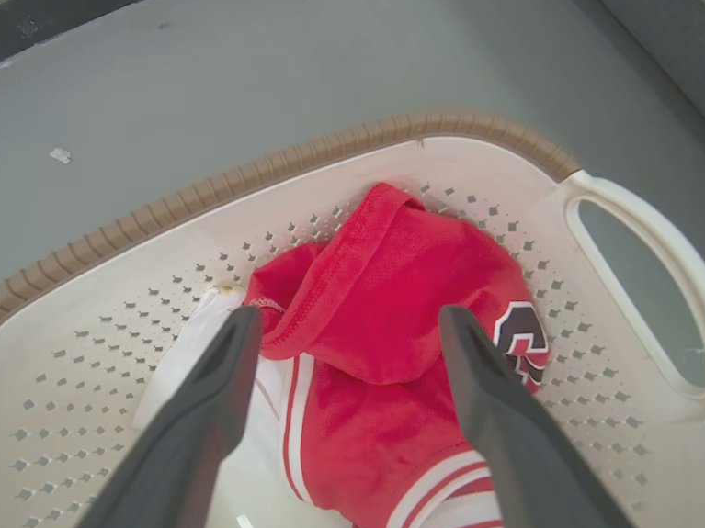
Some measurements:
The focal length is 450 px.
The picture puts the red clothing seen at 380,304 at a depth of 23.3 centimetres.
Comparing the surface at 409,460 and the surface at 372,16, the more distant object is the surface at 372,16.
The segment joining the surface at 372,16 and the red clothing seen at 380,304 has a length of 33.0 centimetres.
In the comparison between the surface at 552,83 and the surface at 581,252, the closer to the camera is the surface at 581,252.
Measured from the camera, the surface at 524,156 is 20.0 centimetres away.
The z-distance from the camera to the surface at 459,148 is 21.2 centimetres.
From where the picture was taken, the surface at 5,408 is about 20.9 centimetres away.
